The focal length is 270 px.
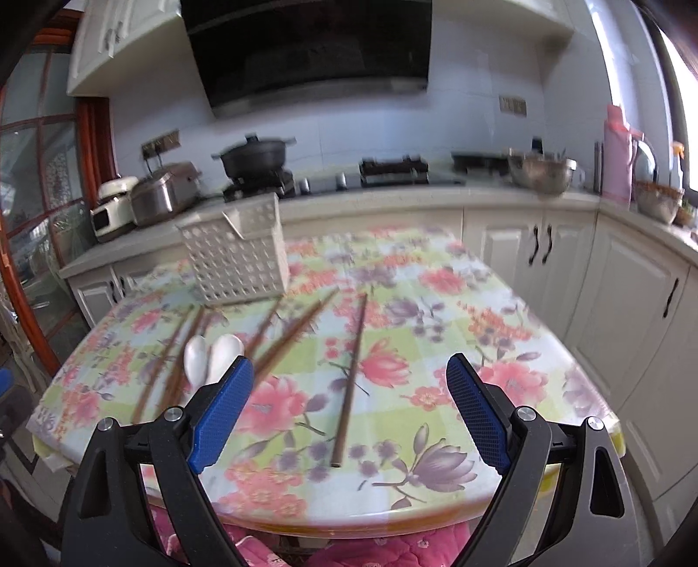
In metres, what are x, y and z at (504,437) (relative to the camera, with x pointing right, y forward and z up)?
(0.046, 0.061, -0.044)

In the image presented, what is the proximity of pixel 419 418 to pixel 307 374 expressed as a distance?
123mm

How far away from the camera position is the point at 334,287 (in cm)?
42.6

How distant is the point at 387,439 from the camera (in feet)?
0.637

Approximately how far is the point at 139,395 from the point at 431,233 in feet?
2.114

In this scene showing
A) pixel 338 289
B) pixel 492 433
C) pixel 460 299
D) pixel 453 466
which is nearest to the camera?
pixel 492 433

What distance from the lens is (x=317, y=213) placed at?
24.10 inches

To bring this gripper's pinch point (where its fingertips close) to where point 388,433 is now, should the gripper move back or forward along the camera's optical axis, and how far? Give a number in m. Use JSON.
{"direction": "forward", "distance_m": 0.070}

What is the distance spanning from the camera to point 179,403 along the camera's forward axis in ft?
0.757

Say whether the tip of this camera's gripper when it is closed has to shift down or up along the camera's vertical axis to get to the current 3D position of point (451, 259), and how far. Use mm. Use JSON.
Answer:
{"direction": "up", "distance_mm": 90}

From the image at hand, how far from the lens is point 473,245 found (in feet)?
2.295

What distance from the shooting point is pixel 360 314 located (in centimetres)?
35.6

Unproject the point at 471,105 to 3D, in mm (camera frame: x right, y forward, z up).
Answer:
(571, 965, 865)

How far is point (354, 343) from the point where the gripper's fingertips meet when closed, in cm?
17.8

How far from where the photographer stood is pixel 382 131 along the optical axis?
1.037m

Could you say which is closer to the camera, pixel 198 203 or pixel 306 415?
pixel 306 415

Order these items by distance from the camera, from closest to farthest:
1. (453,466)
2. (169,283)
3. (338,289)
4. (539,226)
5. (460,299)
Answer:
(453,466) < (460,299) < (338,289) < (169,283) < (539,226)

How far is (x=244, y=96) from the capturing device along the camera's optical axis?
82.0cm

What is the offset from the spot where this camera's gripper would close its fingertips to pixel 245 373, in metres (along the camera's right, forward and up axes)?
(-0.046, -0.025, 0.000)

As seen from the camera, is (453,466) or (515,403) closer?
(453,466)

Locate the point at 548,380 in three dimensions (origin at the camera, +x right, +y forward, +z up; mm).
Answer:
(203, 209, -94)

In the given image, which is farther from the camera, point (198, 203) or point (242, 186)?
point (198, 203)

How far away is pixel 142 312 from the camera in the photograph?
0.423 meters

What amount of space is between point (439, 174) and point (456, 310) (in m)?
0.704

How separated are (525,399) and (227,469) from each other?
0.902ft

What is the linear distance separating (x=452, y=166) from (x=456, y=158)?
0.475 feet

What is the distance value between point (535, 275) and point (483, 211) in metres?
0.334
